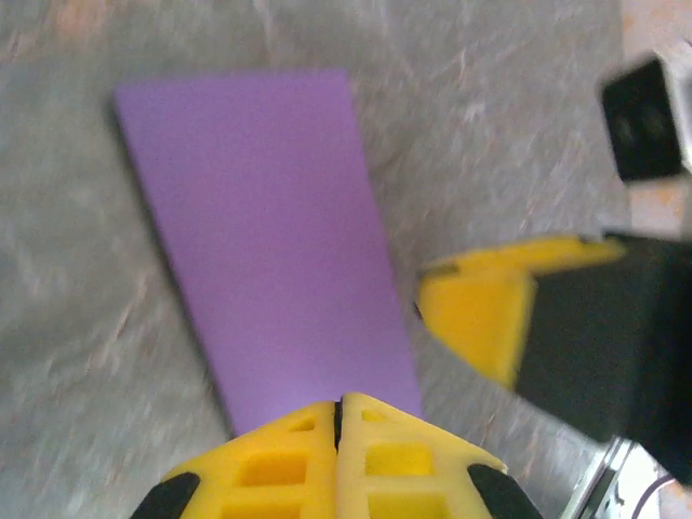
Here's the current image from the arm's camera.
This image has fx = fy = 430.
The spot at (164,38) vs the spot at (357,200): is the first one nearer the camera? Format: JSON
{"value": true}
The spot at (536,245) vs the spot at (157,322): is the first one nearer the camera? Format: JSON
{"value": false}
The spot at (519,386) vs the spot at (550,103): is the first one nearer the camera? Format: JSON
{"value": true}
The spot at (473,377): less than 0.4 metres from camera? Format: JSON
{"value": true}
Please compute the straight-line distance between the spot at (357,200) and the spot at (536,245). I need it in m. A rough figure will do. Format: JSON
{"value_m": 0.08}
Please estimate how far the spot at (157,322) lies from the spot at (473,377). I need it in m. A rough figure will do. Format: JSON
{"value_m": 0.19}
